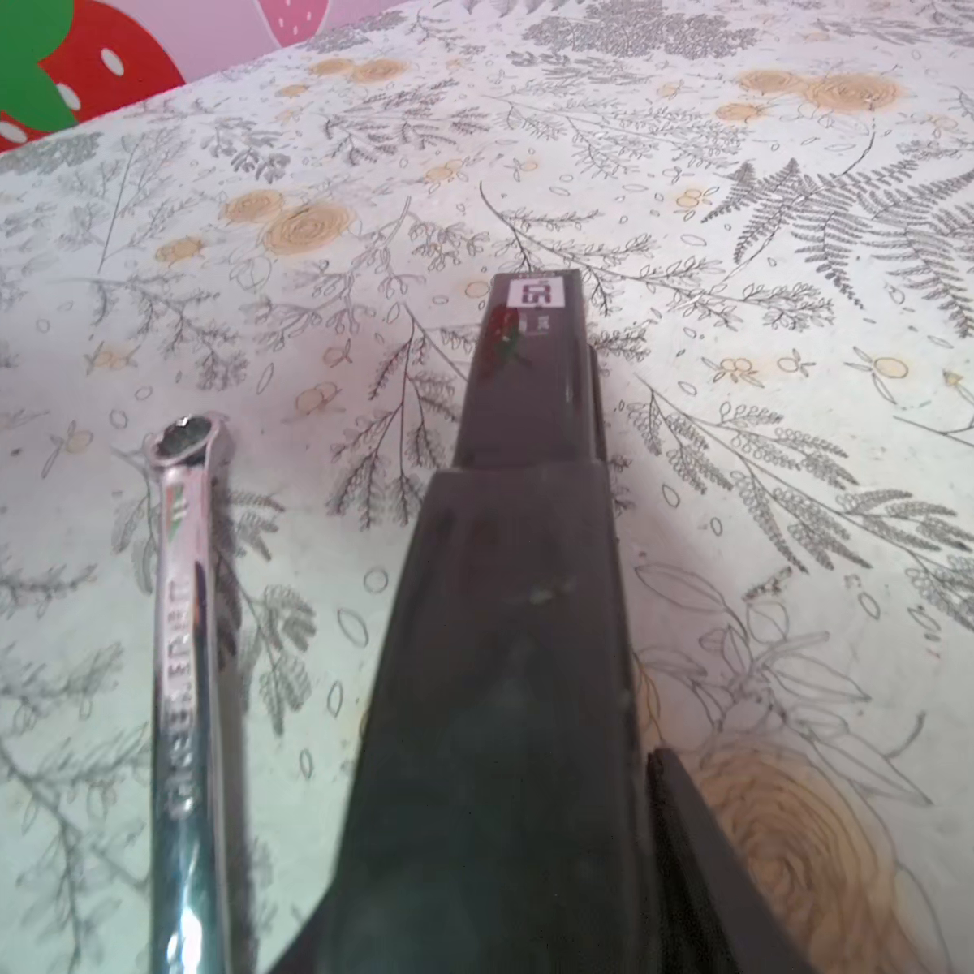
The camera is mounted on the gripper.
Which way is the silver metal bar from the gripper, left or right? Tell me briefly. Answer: It's left for the silver metal bar.
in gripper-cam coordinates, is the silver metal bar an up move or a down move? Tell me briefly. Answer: Down.
